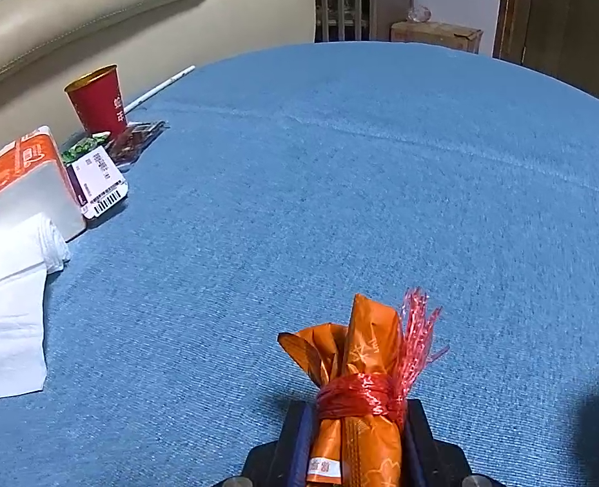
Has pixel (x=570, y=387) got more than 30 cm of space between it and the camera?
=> No.
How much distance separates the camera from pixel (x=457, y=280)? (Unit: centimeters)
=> 20.7 cm.
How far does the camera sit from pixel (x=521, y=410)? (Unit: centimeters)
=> 14.5 cm.
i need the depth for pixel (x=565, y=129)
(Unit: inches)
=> 14.3 in.
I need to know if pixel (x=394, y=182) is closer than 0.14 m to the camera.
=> No.
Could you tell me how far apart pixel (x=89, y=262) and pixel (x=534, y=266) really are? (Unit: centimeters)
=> 29.4 cm.
